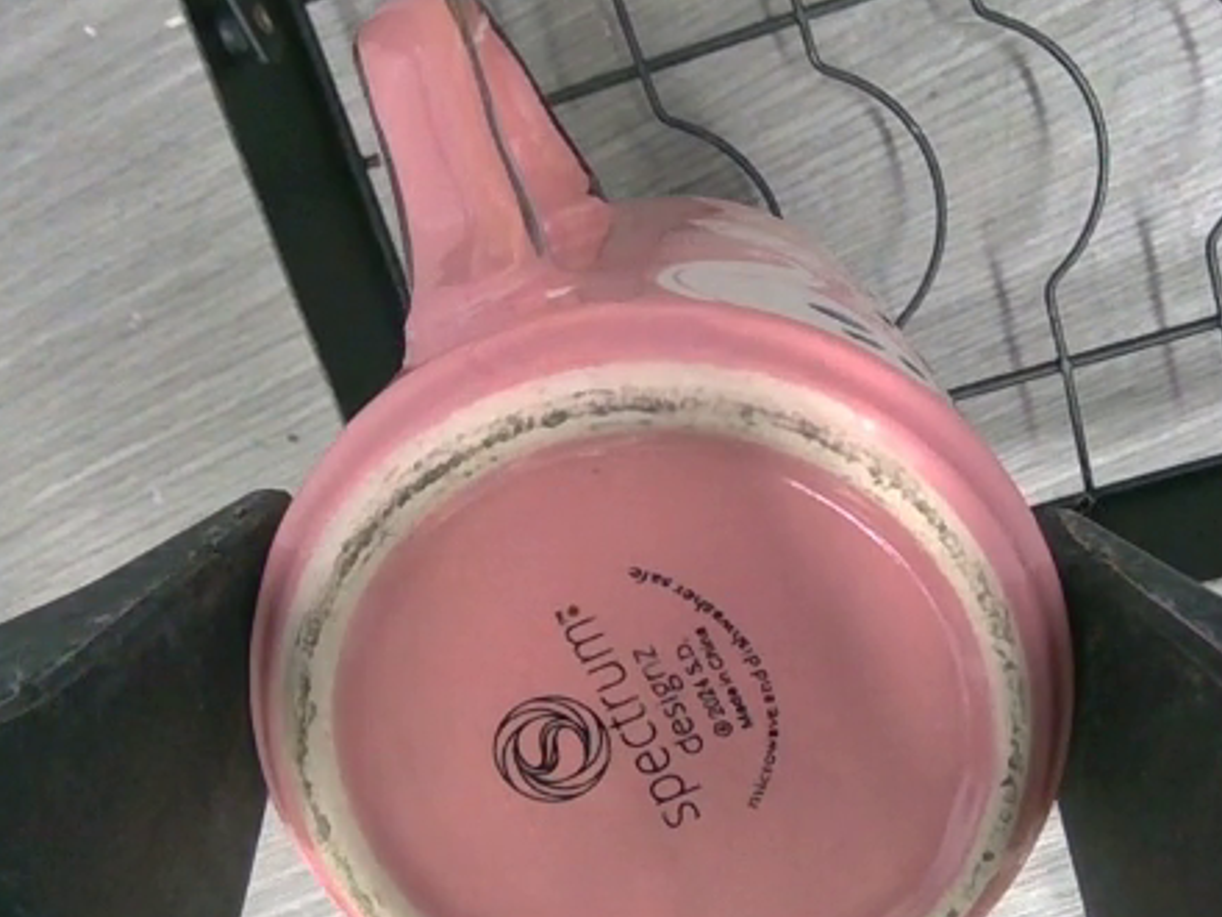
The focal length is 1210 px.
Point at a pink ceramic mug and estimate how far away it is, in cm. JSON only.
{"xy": [665, 651], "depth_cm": 11.4}
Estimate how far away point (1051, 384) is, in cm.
29.2
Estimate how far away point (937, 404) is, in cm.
11.6
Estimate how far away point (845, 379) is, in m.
0.11
